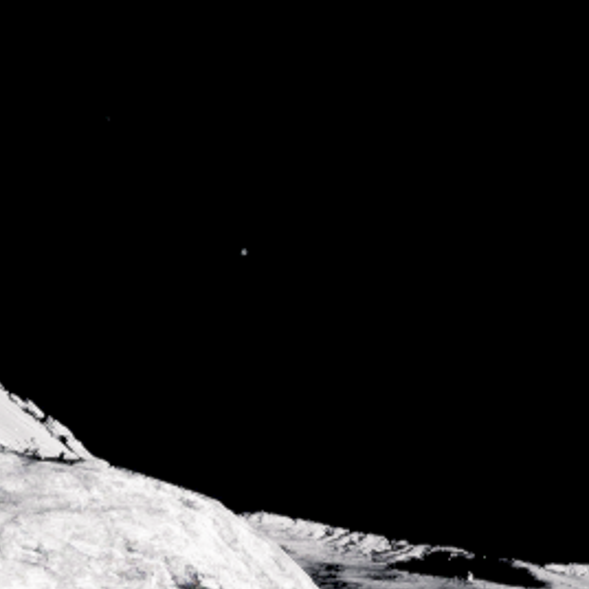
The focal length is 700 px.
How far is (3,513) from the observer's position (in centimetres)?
572

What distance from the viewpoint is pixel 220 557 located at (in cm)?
693

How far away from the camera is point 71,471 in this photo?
6.97 metres

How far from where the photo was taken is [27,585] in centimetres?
501

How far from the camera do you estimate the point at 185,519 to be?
23.3 feet

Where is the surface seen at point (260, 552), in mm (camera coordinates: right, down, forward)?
(-402, 3021, 7767)

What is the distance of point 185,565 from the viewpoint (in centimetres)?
633

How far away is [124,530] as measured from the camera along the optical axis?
633 cm

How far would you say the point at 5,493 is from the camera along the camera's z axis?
609 cm

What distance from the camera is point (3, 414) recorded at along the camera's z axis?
1884 cm
